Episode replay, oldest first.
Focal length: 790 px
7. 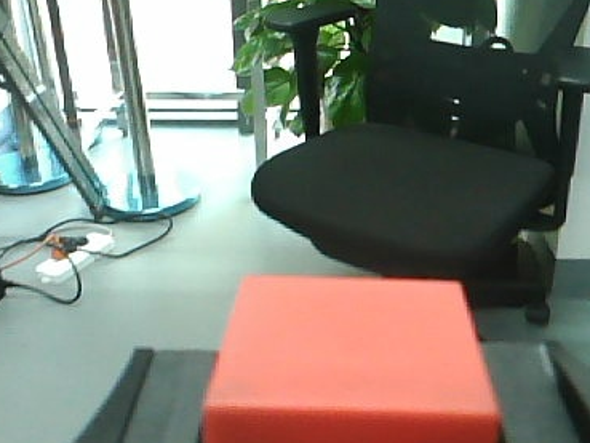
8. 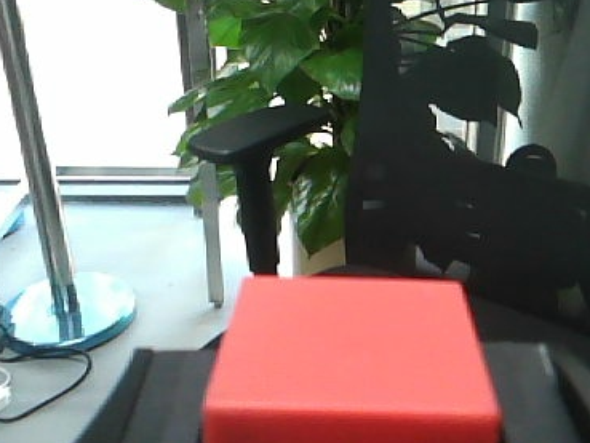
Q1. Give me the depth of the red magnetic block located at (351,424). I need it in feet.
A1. 0.3

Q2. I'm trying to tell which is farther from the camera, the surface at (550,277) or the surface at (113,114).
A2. surface at (113,114)

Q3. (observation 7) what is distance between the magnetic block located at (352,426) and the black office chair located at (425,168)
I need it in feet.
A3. 4.7

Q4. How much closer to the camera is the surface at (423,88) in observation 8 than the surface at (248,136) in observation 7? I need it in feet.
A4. 6.1

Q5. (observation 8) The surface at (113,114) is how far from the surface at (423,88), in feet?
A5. 4.9

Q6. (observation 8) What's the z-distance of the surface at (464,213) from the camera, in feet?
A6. 3.6

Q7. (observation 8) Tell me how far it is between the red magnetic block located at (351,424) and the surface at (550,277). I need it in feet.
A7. 3.4

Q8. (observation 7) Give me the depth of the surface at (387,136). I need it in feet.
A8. 5.4

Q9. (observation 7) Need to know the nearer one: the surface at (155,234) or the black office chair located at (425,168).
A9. black office chair located at (425,168)

